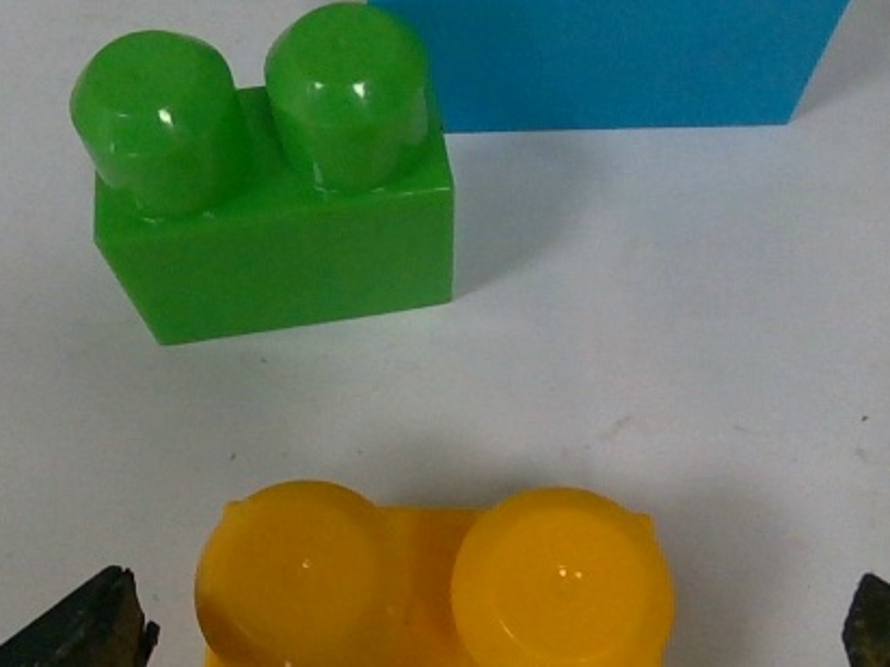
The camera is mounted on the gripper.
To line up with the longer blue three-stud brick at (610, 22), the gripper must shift right.
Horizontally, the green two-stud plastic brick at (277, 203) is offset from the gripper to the left.
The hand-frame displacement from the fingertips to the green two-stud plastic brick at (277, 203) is 3 cm left, 3 cm up and 7 cm forward.
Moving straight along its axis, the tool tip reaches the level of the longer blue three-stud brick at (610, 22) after 11 cm.
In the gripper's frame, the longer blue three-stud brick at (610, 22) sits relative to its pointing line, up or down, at 5 cm up.
